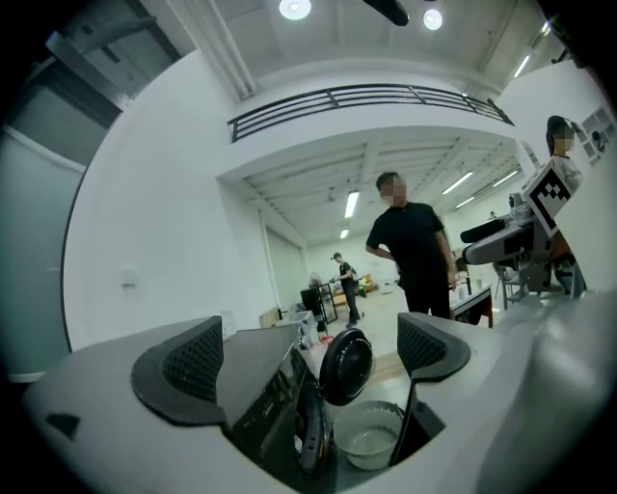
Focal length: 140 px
please estimate depth for the surface at (x=280, y=146)
Answer in metres. Leave out the unit.
1.37
Which of the surface at (x=215, y=149) and the surface at (x=192, y=160) is the camera farther from?
surface at (x=215, y=149)
Would you say the surface at (x=220, y=273) lies more than 0.7 m from where the camera is?
Yes
Depth order question: does the surface at (x=289, y=316) come after the surface at (x=366, y=245) going away from the camera?
Yes
Between the surface at (x=289, y=316) and the surface at (x=280, y=146), what's the distance, in metres? Leave out the unit.
2.33
is the camera less than 2 m away from the surface at (x=316, y=134)
Yes
